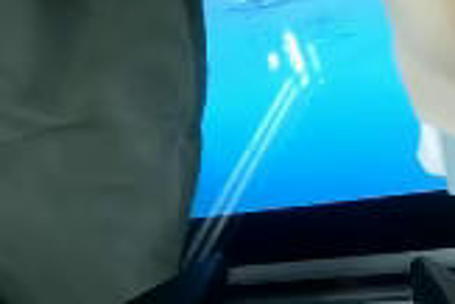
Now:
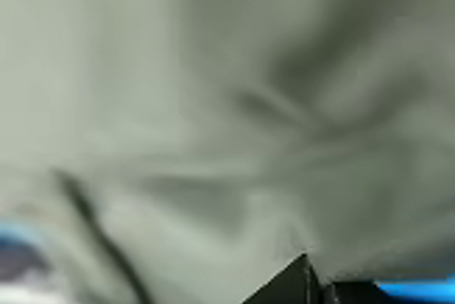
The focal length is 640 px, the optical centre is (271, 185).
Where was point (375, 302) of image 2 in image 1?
on the gripper
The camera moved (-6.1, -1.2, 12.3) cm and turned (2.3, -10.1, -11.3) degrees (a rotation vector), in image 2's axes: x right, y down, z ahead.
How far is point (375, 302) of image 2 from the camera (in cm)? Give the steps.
In image 1: it moves with the camera, so can't triangulate
Estimated depth ≈ 13.8 cm
